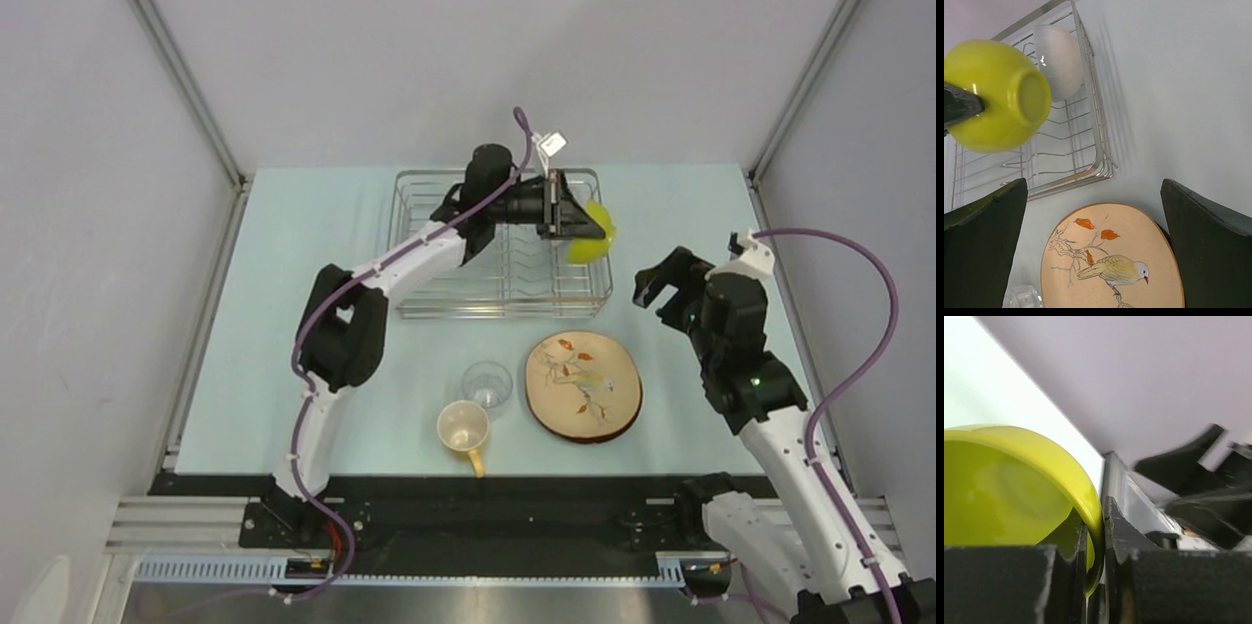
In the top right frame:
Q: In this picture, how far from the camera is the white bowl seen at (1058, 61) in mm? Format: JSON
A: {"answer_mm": 354}
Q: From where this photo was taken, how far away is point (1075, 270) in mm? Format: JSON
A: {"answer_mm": 356}
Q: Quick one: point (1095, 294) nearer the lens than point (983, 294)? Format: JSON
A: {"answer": false}
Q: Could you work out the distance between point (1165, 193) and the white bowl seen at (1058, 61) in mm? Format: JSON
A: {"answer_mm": 279}
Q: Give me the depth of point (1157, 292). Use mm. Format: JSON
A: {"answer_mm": 299}
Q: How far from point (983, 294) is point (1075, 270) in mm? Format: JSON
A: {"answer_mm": 287}
